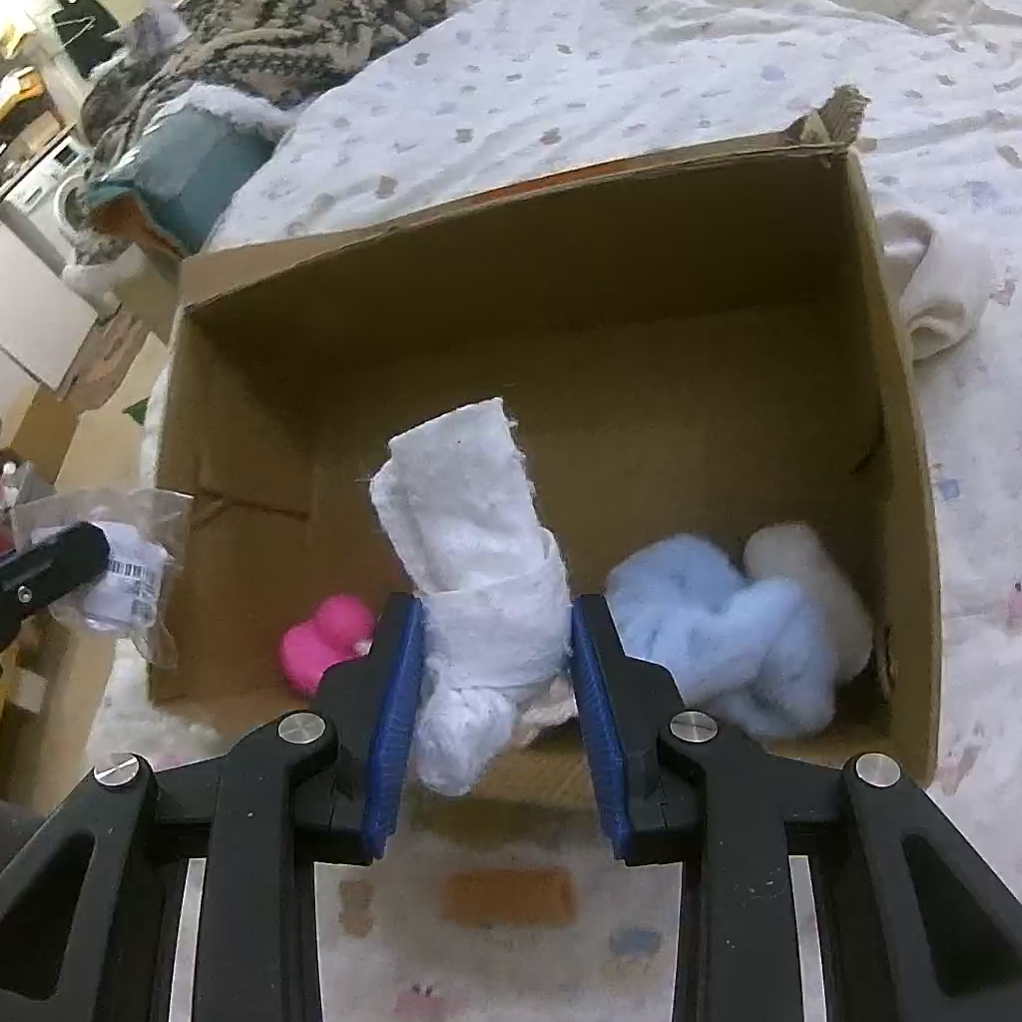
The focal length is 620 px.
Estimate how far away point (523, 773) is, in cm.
16.9
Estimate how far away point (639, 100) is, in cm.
50.7
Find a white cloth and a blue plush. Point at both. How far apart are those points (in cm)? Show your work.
White cloth: at (450, 493), depth: about 11.4 cm
Blue plush: at (750, 651), depth: about 16.5 cm
Difference in the image plane: about 9.7 cm
Depth difference = 16.5 - 11.4 = 5.1 cm
Straight-line distance = sqrt(difference in the image plane^2 + depth difference^2) = sqrt(9.7^2 + 5.1^2) = 11.0 cm
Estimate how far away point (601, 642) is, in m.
0.10
